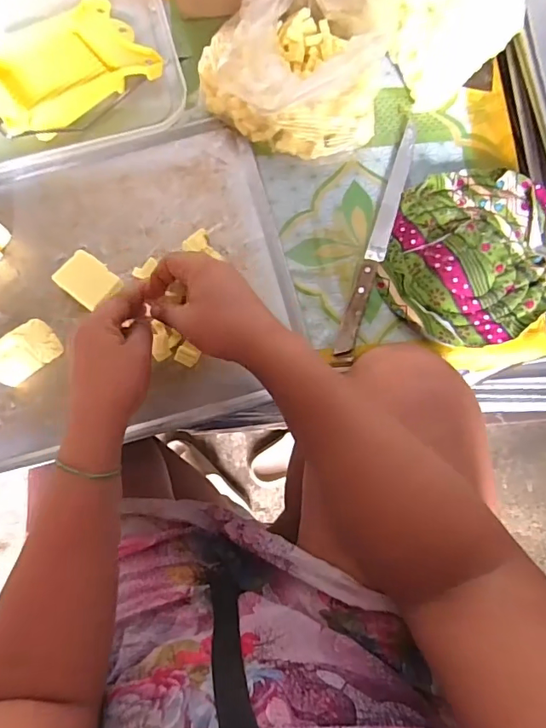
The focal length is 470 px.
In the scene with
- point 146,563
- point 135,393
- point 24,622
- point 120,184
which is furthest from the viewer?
point 120,184

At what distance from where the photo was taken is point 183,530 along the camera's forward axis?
20.03 inches

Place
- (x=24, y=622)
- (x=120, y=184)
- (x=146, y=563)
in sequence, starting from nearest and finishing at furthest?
(x=24, y=622)
(x=146, y=563)
(x=120, y=184)

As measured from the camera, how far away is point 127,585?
0.453m

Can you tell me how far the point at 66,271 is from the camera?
0.484m

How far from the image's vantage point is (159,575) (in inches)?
18.50

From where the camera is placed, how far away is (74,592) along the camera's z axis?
33.7cm

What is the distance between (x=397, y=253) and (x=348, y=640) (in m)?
0.363

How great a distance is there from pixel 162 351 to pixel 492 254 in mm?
345

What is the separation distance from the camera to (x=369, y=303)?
0.494 meters

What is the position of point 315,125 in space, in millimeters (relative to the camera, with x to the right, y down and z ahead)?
(44, -248, 503)

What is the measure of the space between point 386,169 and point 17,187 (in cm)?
40.6

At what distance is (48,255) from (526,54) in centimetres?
55.5

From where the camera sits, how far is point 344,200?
521 millimetres

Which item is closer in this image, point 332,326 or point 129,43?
point 332,326

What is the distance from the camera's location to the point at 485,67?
0.559 meters

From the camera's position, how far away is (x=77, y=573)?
1.122 ft

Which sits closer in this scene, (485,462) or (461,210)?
(485,462)

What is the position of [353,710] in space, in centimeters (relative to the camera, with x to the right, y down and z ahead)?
(5.2, 22.6, 30.5)

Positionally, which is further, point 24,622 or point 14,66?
point 14,66

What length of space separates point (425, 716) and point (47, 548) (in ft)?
0.943

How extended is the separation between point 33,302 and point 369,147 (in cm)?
40.8

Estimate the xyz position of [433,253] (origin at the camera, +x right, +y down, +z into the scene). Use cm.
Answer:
(16.2, -11.1, 48.8)
